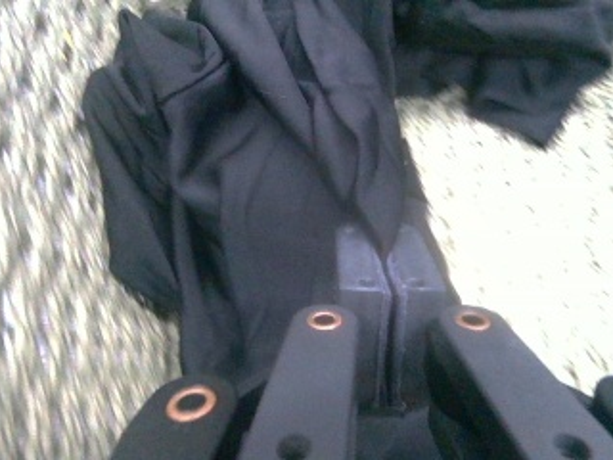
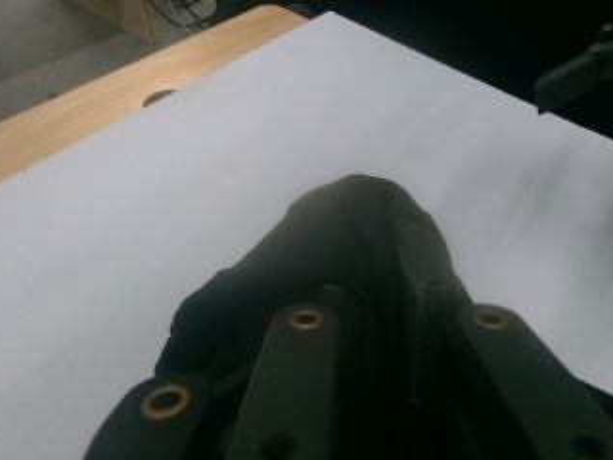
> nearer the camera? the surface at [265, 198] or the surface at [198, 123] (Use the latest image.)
the surface at [265, 198]
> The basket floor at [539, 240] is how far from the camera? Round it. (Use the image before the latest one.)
around 18cm
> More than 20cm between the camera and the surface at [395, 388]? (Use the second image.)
no
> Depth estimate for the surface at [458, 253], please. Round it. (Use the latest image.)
around 31cm
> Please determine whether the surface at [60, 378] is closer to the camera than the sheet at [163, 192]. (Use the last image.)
yes
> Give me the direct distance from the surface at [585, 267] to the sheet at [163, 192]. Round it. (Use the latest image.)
around 34cm
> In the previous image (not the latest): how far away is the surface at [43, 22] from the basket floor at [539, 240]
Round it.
around 20cm
